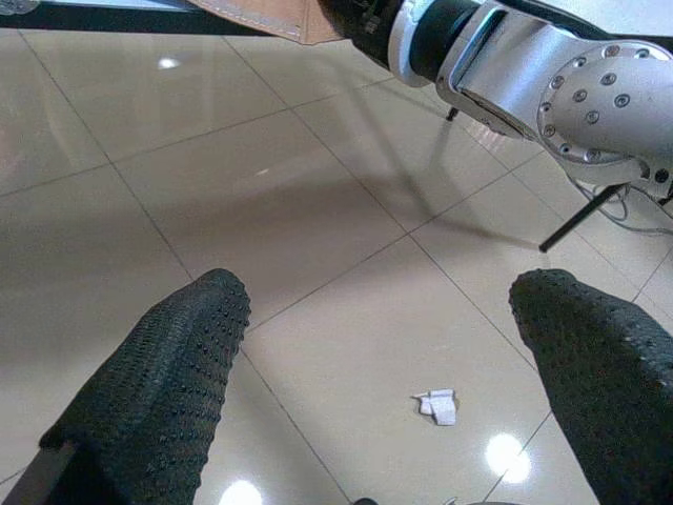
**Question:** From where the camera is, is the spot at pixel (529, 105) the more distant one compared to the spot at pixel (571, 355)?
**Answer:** yes

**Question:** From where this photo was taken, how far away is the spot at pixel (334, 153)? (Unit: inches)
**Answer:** 43.3 inches

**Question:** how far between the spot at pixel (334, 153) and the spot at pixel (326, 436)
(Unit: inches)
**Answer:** 26.5 inches

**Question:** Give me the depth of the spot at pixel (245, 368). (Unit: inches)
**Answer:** 30.9 inches

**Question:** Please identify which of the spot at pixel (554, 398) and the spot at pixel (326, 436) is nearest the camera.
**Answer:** the spot at pixel (554, 398)

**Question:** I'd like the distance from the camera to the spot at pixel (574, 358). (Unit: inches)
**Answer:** 3.1 inches

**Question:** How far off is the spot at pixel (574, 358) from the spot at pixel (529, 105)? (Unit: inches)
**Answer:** 6.1 inches

